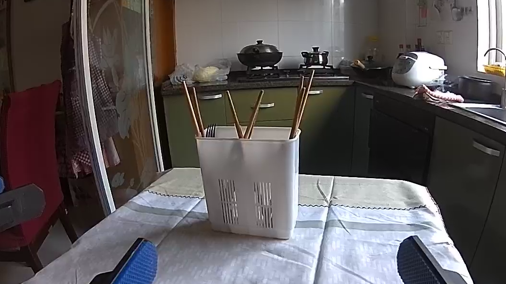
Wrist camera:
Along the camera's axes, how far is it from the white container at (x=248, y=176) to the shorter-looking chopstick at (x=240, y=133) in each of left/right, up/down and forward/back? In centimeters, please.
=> Left: 1.2 cm, then up: 6.1 cm, then forward: 1.4 cm.
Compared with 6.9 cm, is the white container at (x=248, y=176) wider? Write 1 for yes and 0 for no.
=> 1
